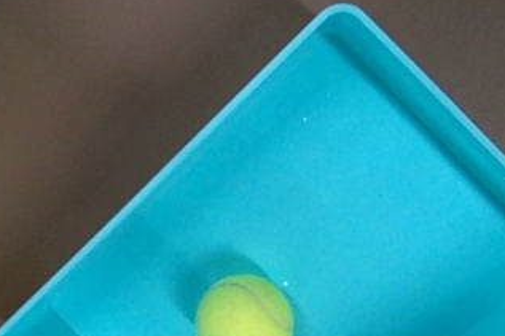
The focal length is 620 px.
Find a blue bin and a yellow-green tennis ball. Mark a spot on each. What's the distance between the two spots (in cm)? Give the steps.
Blue bin: pixel (458, 308), depth: about 42.6 cm
Yellow-green tennis ball: pixel (246, 316), depth: about 39.6 cm
Gap across the image: about 15.2 cm
Depth gap = 42.6 - 39.6 = 3.0 cm
Total distance = sqrt(gap across the image^2 + depth gap^2) = sqrt(15.2^2 + 3.0^2) = 15.5 cm
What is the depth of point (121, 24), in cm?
43.3
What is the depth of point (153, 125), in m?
0.443
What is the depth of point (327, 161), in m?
0.425
